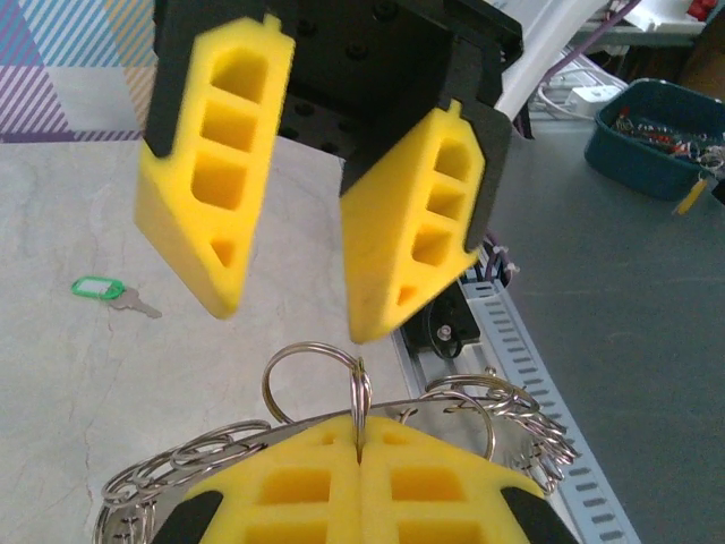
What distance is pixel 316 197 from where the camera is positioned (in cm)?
53.1

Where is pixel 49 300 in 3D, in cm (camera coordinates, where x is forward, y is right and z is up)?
(39.8, -27.7, -2.5)

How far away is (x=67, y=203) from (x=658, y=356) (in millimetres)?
628

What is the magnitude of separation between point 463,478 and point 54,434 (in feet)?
1.165

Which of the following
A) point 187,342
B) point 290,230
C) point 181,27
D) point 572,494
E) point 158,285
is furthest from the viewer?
point 290,230

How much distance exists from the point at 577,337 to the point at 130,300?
16.48 inches

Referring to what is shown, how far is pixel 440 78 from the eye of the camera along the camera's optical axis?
0.378 ft

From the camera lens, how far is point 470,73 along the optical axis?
0.116 m

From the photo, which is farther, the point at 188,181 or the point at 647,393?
the point at 647,393

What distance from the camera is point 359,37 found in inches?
4.63

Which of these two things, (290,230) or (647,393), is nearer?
(647,393)

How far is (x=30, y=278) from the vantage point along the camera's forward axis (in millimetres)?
413

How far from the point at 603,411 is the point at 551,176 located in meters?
0.347

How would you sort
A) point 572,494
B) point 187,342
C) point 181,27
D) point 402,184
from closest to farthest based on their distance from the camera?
point 181,27
point 402,184
point 572,494
point 187,342

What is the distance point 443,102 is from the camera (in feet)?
0.369

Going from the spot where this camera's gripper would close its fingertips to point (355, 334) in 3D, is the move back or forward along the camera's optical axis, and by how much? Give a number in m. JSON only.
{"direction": "forward", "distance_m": 0.031}

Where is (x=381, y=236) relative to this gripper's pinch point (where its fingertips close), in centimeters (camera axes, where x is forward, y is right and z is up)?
(3.0, 0.6, 4.5)

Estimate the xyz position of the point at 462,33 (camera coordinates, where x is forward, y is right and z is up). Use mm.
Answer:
(117, 28, 64)

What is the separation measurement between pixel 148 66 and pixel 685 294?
2.265 ft

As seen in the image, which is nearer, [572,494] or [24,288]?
[572,494]

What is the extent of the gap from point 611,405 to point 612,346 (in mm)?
65

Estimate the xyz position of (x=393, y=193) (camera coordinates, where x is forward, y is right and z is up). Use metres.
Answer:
(0.122, 0.010, 0.022)

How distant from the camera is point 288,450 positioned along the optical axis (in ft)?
0.245

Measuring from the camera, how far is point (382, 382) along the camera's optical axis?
0.372 meters

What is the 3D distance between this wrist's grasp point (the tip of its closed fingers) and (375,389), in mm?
282

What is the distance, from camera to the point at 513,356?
1.317 feet

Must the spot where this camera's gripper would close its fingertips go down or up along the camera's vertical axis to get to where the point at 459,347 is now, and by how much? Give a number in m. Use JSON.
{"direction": "down", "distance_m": 0.029}
